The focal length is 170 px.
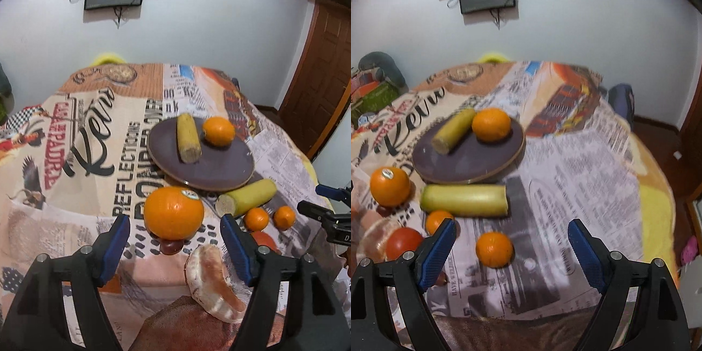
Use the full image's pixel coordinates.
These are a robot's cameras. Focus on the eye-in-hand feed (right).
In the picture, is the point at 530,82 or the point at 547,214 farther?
the point at 530,82

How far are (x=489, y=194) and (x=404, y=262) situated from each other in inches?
4.99

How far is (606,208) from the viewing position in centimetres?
19.6

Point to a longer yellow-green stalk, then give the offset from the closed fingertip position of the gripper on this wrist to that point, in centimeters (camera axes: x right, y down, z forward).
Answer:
(465, 199), offset (-5.7, -1.2, 4.7)

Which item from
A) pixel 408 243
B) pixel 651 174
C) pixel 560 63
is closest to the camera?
pixel 408 243

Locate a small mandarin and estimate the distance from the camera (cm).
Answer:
(494, 250), 14.3 cm

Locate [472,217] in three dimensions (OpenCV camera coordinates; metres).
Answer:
(-0.064, 0.050, 0.188)

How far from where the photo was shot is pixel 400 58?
0.904m

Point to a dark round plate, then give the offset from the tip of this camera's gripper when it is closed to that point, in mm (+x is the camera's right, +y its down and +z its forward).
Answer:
(473, 164), offset (-69, -55, 114)

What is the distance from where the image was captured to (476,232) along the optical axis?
0.177 m

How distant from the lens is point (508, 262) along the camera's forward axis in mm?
158

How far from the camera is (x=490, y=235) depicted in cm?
15.1

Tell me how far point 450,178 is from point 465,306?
0.164m

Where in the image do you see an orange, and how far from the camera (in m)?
[491, 124], 0.246 m

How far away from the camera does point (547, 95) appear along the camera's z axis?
378mm

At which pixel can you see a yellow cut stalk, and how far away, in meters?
(453, 130), 0.252 meters

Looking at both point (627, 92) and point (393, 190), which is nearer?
point (393, 190)

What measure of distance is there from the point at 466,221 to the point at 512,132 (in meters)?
0.166

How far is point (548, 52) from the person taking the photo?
1030 mm

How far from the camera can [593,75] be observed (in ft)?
1.757

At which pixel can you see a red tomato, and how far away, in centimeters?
[404, 243], 11.8 centimeters

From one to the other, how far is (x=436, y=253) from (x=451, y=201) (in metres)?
0.110

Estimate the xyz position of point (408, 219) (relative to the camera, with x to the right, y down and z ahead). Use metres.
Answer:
(-0.154, 0.058, 0.175)
